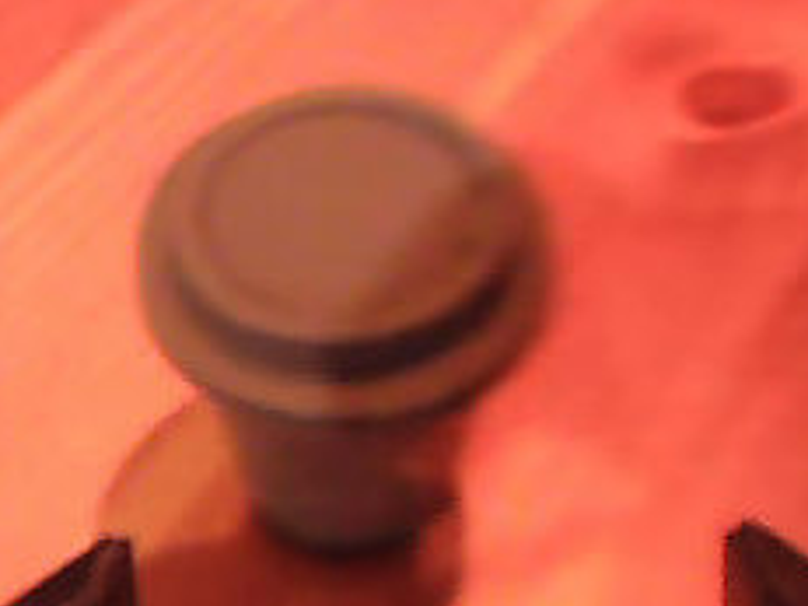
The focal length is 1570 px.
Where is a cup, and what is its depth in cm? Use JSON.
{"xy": [337, 250], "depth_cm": 13.1}
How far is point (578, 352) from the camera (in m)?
0.175
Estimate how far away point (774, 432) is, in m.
0.168
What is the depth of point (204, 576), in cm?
15.6
